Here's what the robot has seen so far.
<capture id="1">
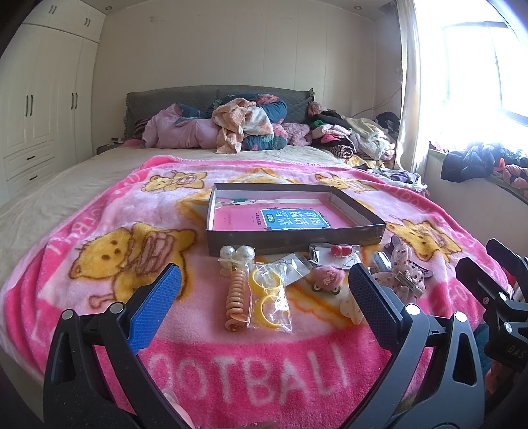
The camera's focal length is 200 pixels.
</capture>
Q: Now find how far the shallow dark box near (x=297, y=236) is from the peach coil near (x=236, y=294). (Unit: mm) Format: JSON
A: {"value_mm": 122}
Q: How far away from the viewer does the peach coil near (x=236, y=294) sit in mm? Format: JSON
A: {"value_mm": 200}
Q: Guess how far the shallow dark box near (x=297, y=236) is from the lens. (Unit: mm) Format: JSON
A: {"value_mm": 280}
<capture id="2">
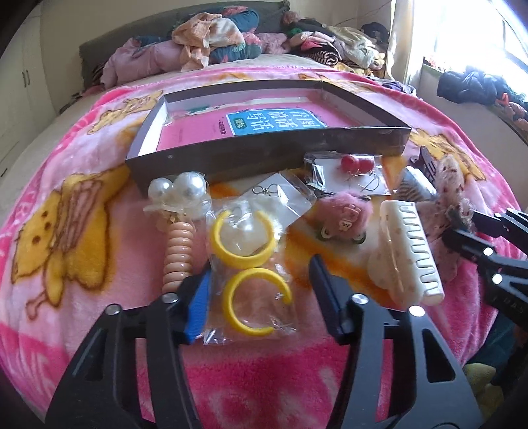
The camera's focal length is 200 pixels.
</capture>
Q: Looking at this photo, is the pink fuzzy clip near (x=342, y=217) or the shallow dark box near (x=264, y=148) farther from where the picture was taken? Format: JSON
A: {"value": "shallow dark box"}
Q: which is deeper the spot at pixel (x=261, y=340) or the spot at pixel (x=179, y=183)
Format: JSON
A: {"value": "spot at pixel (x=179, y=183)"}
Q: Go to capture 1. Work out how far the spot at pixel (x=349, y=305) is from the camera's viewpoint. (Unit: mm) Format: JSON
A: {"value_mm": 200}
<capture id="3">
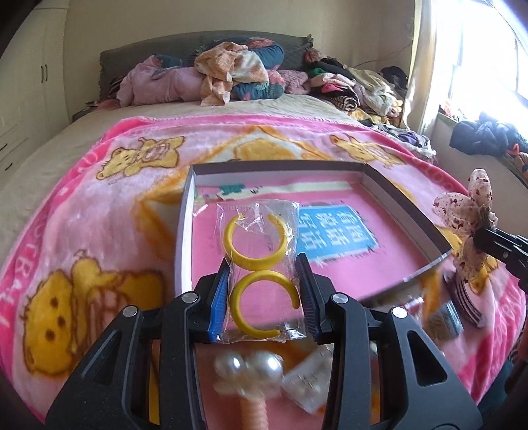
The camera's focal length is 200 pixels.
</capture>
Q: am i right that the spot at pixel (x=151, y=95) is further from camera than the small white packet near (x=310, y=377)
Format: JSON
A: {"value": true}
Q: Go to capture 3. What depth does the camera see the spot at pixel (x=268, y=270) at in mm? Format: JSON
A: {"value_mm": 98}
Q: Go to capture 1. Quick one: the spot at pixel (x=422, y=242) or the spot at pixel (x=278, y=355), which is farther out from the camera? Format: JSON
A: {"value": "spot at pixel (x=422, y=242)"}
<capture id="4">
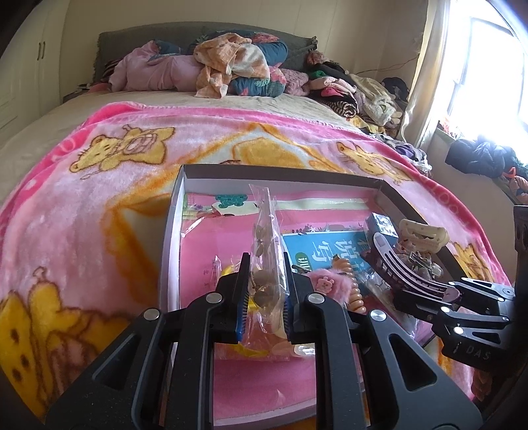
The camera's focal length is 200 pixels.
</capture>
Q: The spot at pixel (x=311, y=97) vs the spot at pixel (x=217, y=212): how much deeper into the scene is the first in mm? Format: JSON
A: {"value_mm": 1230}
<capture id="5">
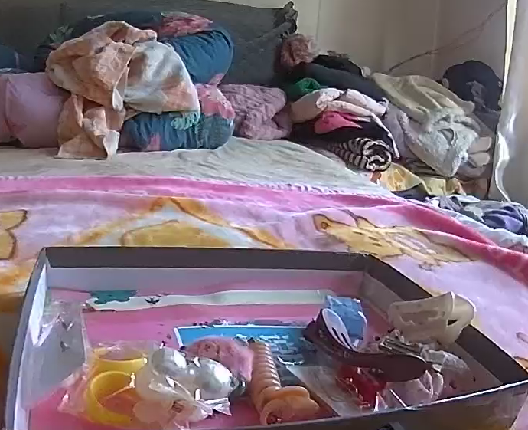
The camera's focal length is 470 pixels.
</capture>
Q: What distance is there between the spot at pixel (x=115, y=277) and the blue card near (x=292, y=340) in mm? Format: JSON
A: {"value_mm": 153}
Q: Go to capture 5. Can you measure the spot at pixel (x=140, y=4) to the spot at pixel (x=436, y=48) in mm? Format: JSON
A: {"value_mm": 1631}
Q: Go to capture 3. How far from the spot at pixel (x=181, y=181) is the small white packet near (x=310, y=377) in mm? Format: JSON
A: {"value_mm": 306}
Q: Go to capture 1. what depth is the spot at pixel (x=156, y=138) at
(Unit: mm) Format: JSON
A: {"value_mm": 1422}
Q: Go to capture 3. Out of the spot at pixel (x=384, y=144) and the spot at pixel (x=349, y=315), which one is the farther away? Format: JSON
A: {"value": "spot at pixel (x=384, y=144)"}
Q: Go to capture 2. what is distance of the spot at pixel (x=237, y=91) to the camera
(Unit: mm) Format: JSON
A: {"value_mm": 309}
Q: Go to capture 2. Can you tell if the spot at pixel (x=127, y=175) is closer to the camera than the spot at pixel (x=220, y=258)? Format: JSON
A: {"value": false}
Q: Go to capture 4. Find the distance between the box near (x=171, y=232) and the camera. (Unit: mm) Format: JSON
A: {"value_mm": 142}
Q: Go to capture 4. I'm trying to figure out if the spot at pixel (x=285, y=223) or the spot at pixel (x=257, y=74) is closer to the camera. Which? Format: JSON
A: {"value": "spot at pixel (x=285, y=223)"}
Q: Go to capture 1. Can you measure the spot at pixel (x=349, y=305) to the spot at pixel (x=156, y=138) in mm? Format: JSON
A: {"value_mm": 1704}
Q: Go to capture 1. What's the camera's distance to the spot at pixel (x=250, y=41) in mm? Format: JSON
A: {"value_mm": 1800}
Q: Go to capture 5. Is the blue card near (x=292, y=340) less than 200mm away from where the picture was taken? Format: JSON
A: {"value": false}
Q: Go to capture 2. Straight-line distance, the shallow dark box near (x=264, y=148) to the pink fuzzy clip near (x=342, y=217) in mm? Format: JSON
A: {"value_mm": 79}
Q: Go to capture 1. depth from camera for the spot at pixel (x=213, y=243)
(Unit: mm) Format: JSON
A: {"value_mm": 265}
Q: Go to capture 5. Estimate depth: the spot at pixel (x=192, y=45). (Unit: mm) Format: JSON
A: {"value_mm": 1413}
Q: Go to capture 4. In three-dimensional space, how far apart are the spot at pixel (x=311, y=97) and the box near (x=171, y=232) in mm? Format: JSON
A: {"value_mm": 1662}
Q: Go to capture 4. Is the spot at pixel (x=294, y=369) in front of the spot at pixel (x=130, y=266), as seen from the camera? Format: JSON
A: {"value": true}
